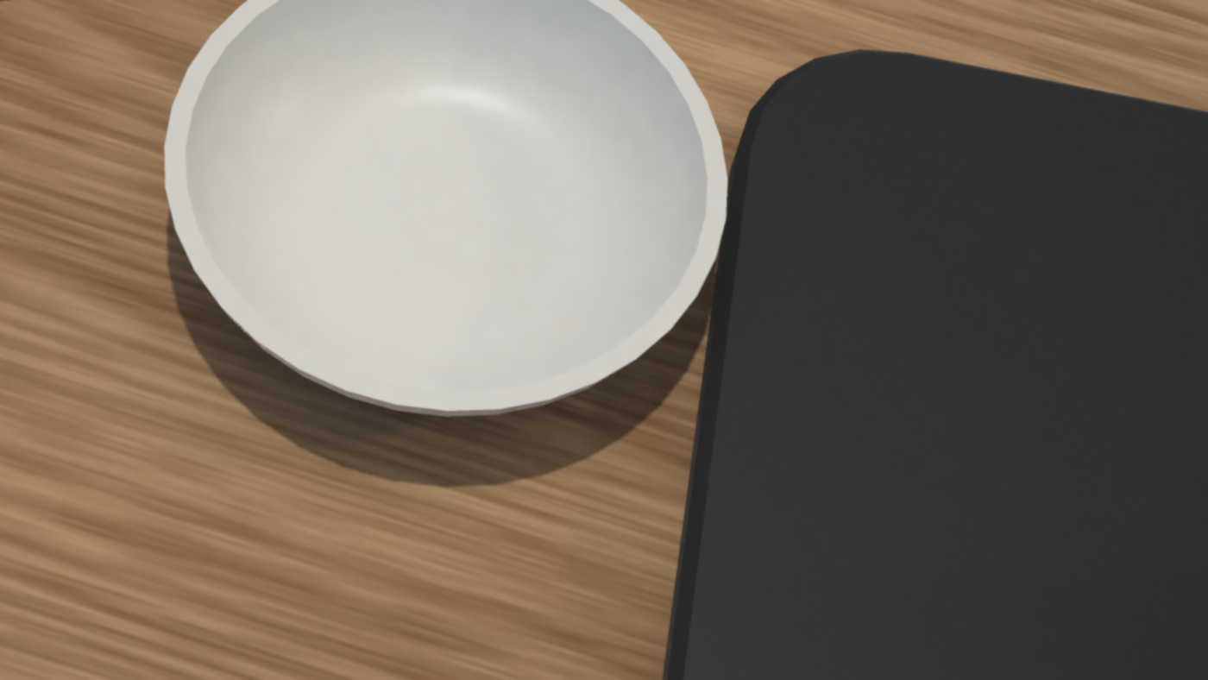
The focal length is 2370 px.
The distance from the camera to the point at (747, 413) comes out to 34.3 cm.
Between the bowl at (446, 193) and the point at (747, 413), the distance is 5.9 cm.
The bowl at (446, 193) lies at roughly 36.2 cm from the camera.
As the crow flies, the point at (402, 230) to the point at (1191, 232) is 12.3 cm.
